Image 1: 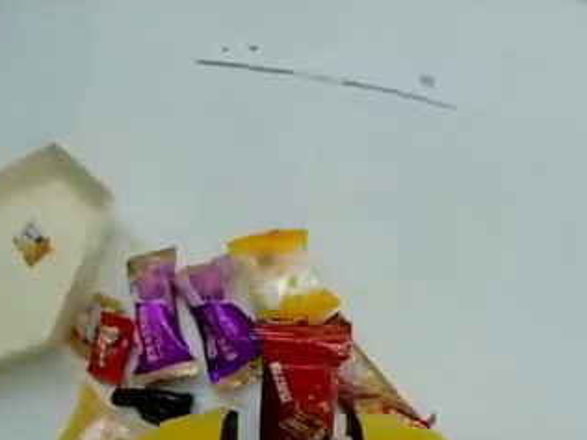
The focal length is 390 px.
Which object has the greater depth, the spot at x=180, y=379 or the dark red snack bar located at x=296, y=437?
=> The spot at x=180, y=379 is deeper.
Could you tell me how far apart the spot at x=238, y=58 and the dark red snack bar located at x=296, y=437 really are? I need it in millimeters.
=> approx 398 millimetres
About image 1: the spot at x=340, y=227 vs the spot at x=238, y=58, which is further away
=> The spot at x=238, y=58 is further.
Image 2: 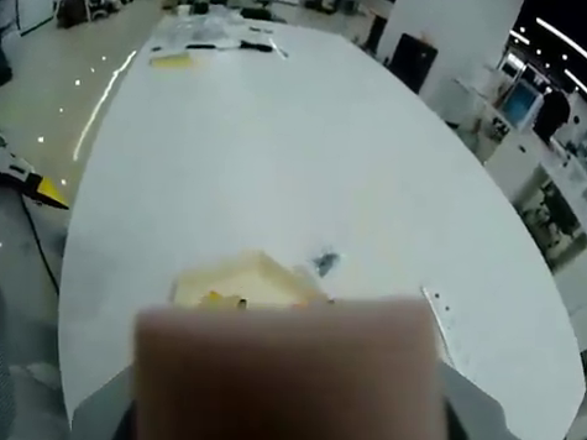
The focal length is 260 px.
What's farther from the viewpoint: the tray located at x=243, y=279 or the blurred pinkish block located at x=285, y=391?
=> Farther: the tray
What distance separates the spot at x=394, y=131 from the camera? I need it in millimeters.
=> 718 millimetres from the camera.
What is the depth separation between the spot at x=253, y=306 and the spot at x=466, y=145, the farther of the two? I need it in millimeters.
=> My estimate is 1750 millimetres.
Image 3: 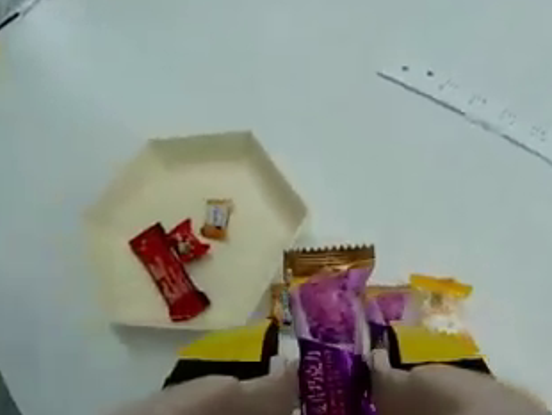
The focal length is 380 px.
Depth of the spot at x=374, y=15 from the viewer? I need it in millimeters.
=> It's about 514 millimetres away.
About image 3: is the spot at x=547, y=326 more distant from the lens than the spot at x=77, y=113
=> No.
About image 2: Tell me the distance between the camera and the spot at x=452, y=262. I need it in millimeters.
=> Its depth is about 463 millimetres.
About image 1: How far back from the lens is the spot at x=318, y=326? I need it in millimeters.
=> I'd estimate 148 millimetres.
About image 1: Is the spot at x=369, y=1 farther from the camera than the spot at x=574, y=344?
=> Yes.
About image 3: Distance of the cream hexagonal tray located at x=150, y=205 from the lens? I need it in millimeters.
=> Approximately 372 millimetres.
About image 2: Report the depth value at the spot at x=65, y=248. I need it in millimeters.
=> Maybe 288 millimetres.
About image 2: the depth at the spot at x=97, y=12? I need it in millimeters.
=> Estimated at 3096 millimetres.
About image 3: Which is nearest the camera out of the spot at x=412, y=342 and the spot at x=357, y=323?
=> The spot at x=412, y=342 is in front.
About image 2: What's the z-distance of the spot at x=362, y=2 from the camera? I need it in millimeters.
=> Around 4334 millimetres.
